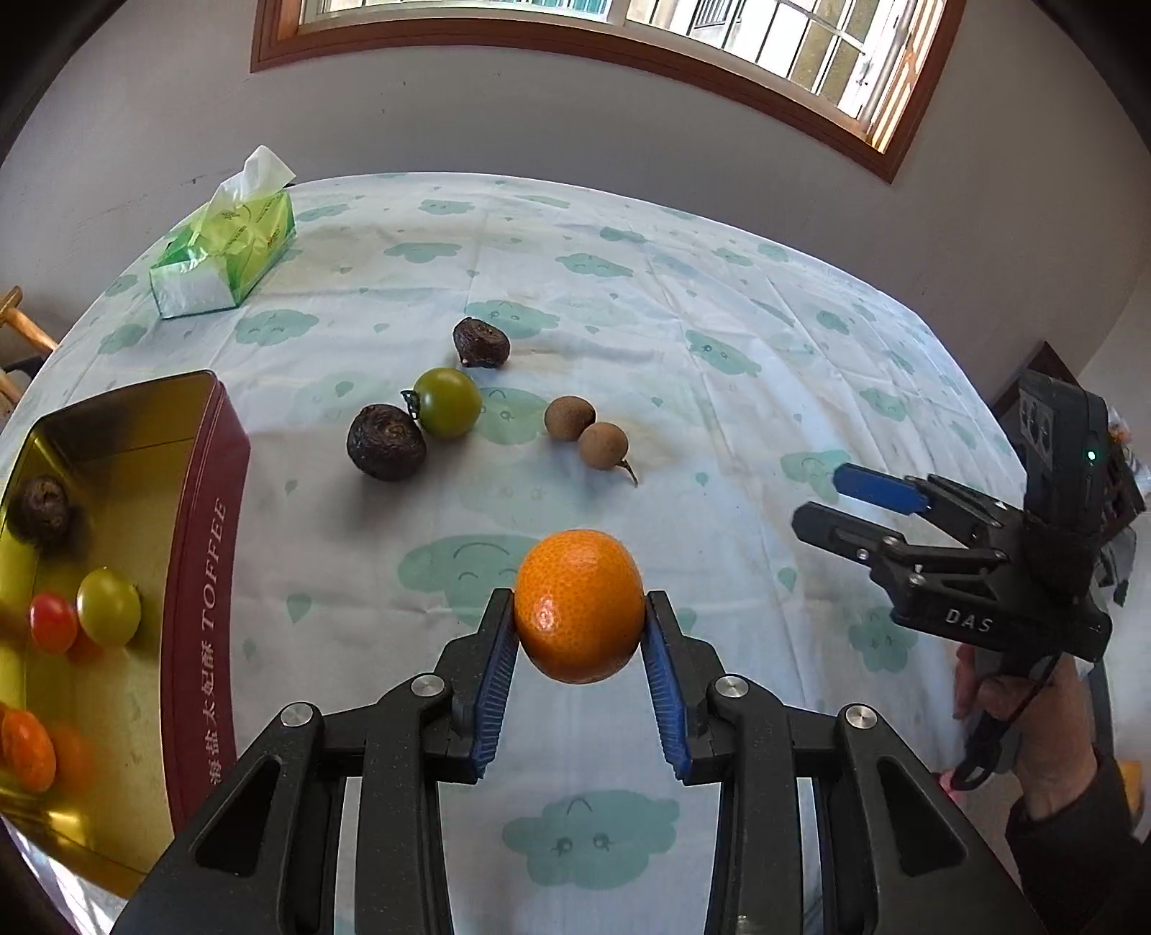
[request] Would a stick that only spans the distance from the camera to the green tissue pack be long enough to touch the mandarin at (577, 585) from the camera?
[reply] Yes.
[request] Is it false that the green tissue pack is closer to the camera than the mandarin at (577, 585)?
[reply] Yes.
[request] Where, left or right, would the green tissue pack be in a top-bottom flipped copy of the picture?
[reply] Left.
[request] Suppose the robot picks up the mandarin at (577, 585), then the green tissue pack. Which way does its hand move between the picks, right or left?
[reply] Left.
